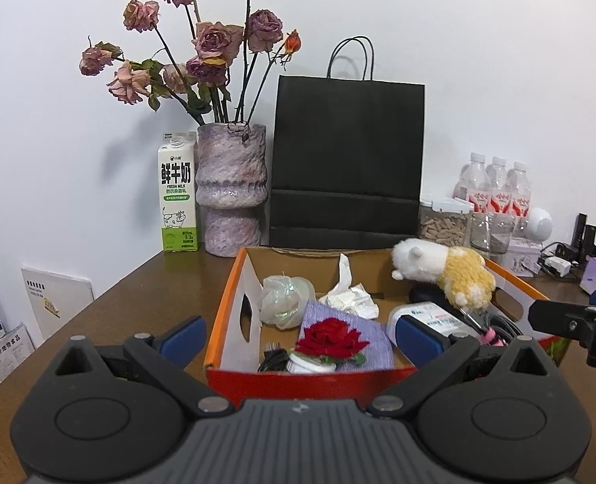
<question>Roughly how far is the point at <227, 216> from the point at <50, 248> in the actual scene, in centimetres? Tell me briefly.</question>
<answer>70.8 cm or so.</answer>
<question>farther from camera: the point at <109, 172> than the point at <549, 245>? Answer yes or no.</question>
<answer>Yes</answer>
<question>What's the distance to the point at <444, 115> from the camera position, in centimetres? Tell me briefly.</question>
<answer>Around 53.4 cm.</answer>
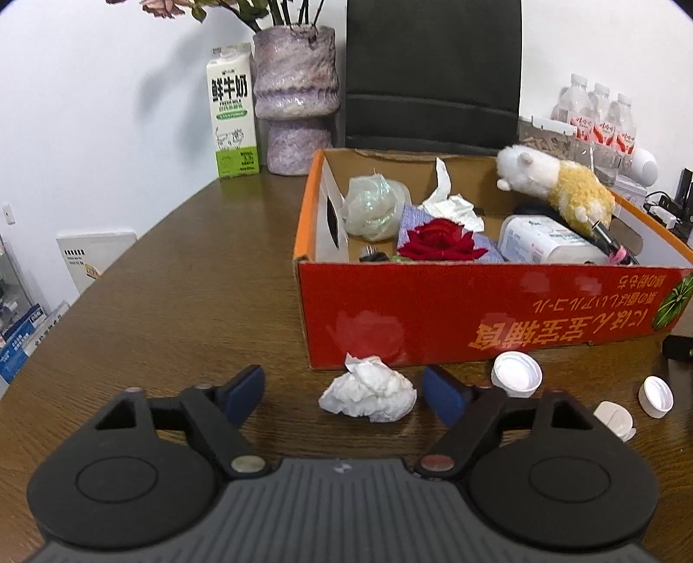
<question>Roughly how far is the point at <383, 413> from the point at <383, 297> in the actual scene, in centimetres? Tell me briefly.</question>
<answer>5.4 cm or so.</answer>
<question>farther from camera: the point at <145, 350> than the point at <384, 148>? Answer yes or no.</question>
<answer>No</answer>
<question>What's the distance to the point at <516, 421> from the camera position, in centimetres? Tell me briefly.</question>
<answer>Around 8.3 cm.</answer>
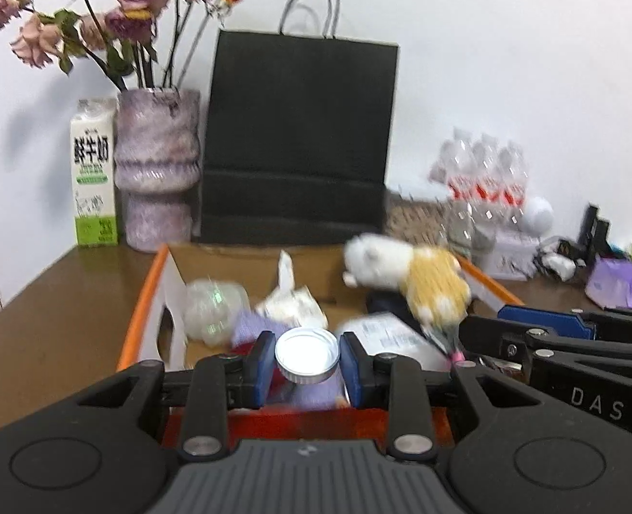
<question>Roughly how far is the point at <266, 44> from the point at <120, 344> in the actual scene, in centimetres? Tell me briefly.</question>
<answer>41.1 cm or so.</answer>
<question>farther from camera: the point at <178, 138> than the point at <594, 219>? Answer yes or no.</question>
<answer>No</answer>
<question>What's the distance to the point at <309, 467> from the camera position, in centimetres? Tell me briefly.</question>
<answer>Around 5.4 cm.</answer>
